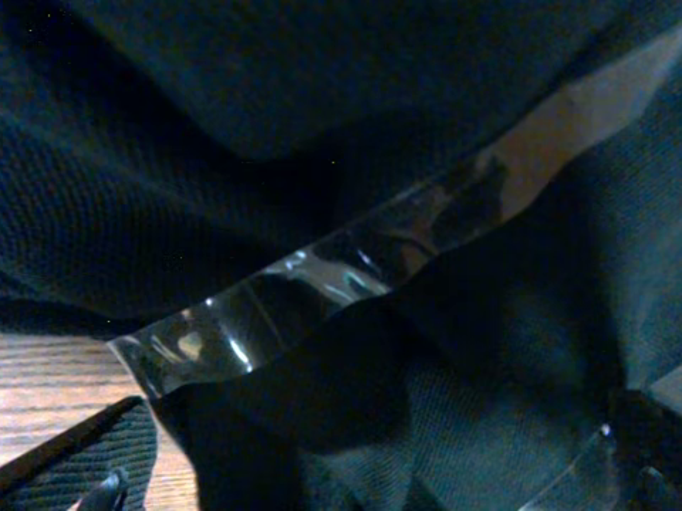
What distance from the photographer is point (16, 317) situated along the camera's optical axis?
100 mm

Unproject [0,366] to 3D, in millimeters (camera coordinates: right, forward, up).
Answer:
(-77, 107, -25)

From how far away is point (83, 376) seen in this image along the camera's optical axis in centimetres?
11.2

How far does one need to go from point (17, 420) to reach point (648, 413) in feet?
0.44

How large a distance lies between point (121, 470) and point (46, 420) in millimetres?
39

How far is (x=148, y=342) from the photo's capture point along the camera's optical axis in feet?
0.35

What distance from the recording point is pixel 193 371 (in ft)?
0.36

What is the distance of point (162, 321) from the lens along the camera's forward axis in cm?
10.6

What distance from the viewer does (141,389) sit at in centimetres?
11.2

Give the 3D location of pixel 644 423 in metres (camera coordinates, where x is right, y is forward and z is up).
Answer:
(0.054, 0.079, -0.030)

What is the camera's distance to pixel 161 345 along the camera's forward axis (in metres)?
0.11

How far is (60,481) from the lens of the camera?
72 mm

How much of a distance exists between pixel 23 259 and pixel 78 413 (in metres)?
0.05

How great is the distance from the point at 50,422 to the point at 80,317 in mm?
31

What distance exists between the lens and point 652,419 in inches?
3.04

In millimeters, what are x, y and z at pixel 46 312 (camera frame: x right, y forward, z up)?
(-63, 102, -12)
